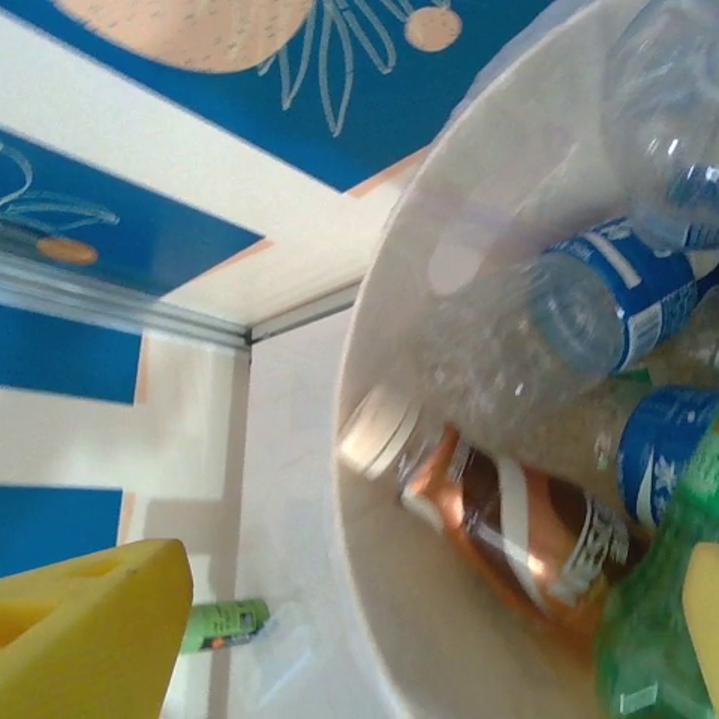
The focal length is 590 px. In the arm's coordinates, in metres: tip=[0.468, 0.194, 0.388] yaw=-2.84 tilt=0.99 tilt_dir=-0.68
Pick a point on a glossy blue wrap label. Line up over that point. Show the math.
Glossy blue wrap label: at (667, 426)
Spot straight below the gripper: (673, 558)
Error right in the image ≈ -0.014 m
Error up in the image ≈ 0.047 m
Image right, in the arm's axes = (cos(yaw), sin(yaw)) = (cos(-2.84), sin(-2.84)) = (-0.955, -0.297)
Image up, in the arm's axes = (-sin(yaw), cos(yaw)) = (0.297, -0.955)
Move = error right * image right + error up * image up = -0.014 * (-0.955, -0.297) + 0.047 * (0.297, -0.955) = (0.027, -0.041) m
Goal = tip + move = (0.468, 0.194) + (0.027, -0.041) = (0.495, 0.153) m
Length of the move = sqrt(0.027^2 + (-0.041)^2) = 0.049 m
Lined up to begin with (within 0.02 m)? 0.049 >= 0.02, so no
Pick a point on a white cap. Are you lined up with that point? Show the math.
White cap: at (375, 435)
Spot straight below the gripper: (673, 558)
Error right in the image ≈ -0.089 m
Error up in the image ≈ 0.040 m
Image right, in the arm's axes = (cos(yaw), sin(yaw)) = (cos(-2.84), sin(-2.84)) = (-0.955, -0.297)
Image up, in the arm's axes = (-sin(yaw), cos(yaw)) = (0.297, -0.955)
Move = error right * image right + error up * image up = -0.089 * (-0.955, -0.297) + 0.040 * (0.297, -0.955) = (0.097, -0.012) m
Goal = tip + move = (0.468, 0.194) + (0.097, -0.012) = (0.565, 0.182) m
Length of the move = sqrt(0.097^2 + (-0.012)^2) = 0.098 m
Lined up (within 0.02 m)? 0.098 >= 0.02, so no
